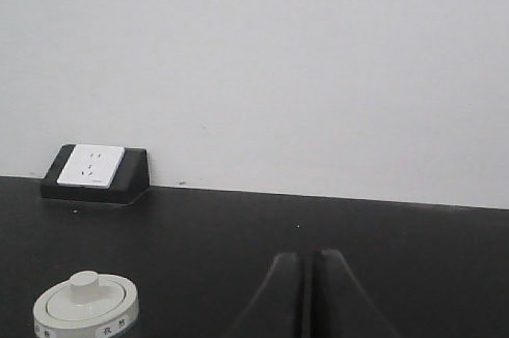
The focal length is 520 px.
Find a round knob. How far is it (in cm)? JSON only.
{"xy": [84, 282], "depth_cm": 41.6}
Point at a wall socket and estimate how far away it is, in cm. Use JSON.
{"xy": [91, 165], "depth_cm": 85.2}
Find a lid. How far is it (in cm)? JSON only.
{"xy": [91, 307], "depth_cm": 41.3}
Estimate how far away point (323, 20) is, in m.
0.793
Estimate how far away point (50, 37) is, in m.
0.841
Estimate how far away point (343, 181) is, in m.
0.880
